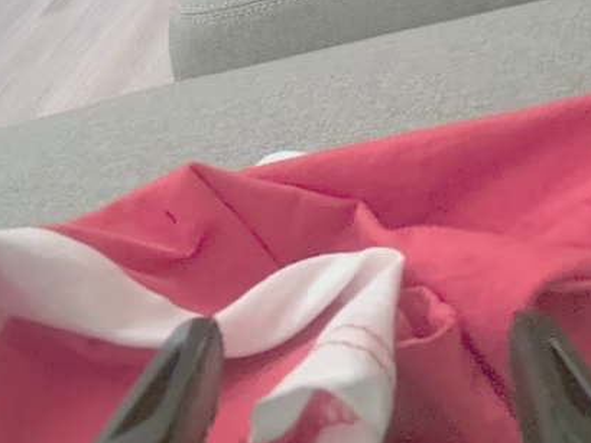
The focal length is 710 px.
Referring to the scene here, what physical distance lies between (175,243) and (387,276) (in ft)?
0.197

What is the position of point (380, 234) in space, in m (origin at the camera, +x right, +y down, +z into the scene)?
(0.018, 0.003, 0.152)

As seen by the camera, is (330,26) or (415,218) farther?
(330,26)

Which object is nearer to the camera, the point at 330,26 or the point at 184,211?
the point at 184,211

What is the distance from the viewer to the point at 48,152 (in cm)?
38.0

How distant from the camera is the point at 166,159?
0.312 m

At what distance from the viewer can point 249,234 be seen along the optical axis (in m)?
0.169

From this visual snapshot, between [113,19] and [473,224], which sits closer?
[473,224]

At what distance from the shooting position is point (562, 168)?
15.1cm

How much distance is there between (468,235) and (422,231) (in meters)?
0.011

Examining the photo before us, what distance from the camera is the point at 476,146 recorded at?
0.160m

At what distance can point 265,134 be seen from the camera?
292 millimetres

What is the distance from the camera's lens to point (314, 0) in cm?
49.2

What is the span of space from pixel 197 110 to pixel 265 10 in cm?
19.5

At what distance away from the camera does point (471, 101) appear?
24.8cm

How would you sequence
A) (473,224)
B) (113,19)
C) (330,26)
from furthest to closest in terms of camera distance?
(113,19) → (330,26) → (473,224)

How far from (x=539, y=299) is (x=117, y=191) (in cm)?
22.5

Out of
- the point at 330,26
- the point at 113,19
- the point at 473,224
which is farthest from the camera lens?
the point at 113,19

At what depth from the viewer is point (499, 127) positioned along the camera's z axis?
0.159m

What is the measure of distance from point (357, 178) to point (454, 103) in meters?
0.101

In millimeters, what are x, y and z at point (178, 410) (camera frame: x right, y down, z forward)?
(-14, 23, 87)

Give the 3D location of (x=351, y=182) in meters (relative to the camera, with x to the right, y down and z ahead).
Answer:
(0.013, -0.009, 0.167)

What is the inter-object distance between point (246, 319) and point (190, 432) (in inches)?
2.15
